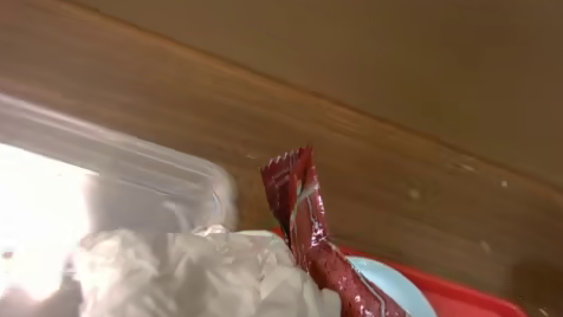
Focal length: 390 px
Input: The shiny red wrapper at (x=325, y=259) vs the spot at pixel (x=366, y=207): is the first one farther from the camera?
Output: No
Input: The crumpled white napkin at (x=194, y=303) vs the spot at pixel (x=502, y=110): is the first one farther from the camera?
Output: No
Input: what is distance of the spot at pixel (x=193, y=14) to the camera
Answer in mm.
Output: 326 mm
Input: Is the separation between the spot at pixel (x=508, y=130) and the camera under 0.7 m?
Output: Yes
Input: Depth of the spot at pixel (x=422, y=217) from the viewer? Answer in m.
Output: 0.390 m
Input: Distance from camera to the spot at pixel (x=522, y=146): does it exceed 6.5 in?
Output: Yes
